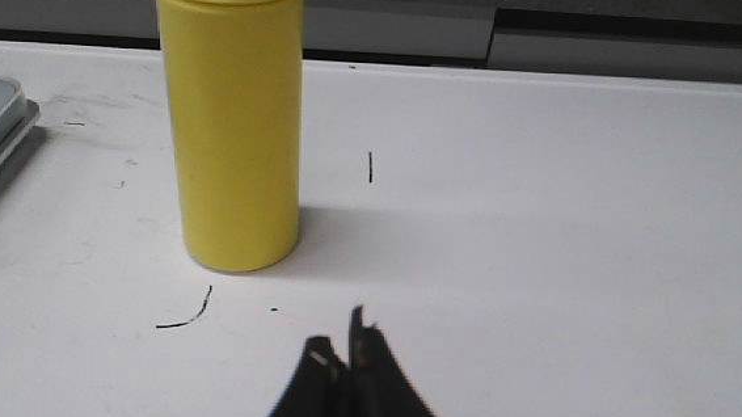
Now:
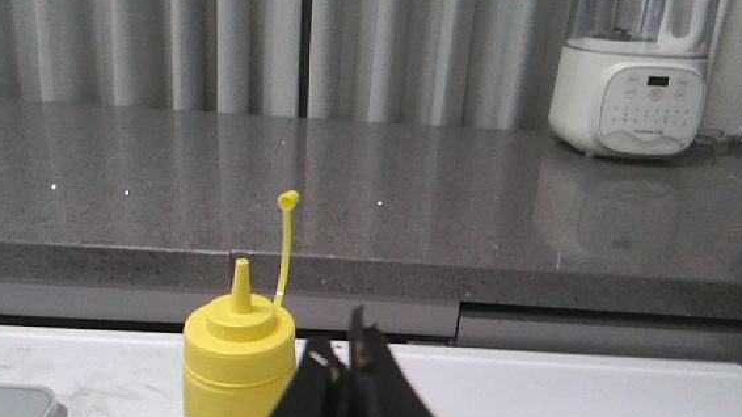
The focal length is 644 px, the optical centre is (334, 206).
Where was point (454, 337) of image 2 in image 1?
[484, 59]
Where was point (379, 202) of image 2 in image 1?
out of view
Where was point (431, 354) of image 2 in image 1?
[459, 75]
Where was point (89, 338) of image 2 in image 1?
[65, 52]
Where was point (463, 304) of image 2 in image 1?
[499, 16]
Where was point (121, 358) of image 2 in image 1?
[102, 71]
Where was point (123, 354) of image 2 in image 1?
[105, 67]
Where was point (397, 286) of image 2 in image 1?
out of view
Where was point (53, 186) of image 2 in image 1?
out of view
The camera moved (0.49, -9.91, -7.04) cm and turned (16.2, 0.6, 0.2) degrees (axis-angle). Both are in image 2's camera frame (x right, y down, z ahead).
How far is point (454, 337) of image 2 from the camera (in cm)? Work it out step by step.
Match in image 1: (484, 59)
Lens distortion: small
Without the rotation = (484, 59) rotated by (-16.2, -0.6, -0.2) degrees = (473, 243)
Parallax in y = 243 - 337 = -94 px
Pixels from centre = 243 - 206 = 37 px
Depth = (focal length · move down - pixels from centre · move ahead) / parallax = (644 · (-9.91) - 37 · (-7.04)) / (-94) = (-6382.04 - (-260.48)) / (-94) = -6121.56 / (-94) = 65.1 cm
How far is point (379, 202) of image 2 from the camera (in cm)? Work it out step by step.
Match in image 1: out of view, so can't triangulate
Estimated depth ≈ 76.2 cm
